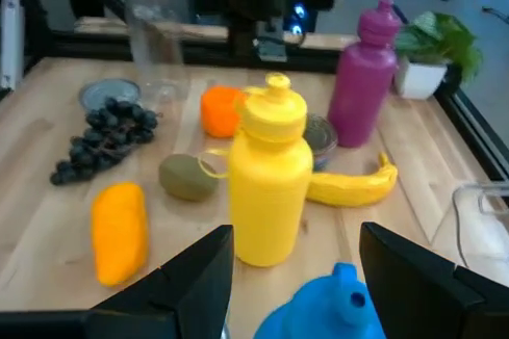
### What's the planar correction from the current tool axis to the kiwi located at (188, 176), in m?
To line the gripper up with the kiwi located at (188, 176) in its own frame, it should move 0.105 metres to the left and 0.070 metres down.

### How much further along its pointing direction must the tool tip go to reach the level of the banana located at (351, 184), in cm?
The banana located at (351, 184): 28.1 centimetres.

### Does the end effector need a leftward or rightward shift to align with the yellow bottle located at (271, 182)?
left

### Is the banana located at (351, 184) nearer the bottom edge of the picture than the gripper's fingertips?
No.

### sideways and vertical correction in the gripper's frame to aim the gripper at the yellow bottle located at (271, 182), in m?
Move 0.012 metres to the left and 0.036 metres down.

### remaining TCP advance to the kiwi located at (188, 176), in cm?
26.5 centimetres.

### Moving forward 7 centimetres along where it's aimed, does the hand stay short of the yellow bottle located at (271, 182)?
yes

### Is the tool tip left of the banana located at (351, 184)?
yes

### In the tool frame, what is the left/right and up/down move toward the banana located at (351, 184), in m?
The in-plane displacement from the gripper axis to the banana located at (351, 184) amounts to 0.083 metres to the right and 0.086 metres down.

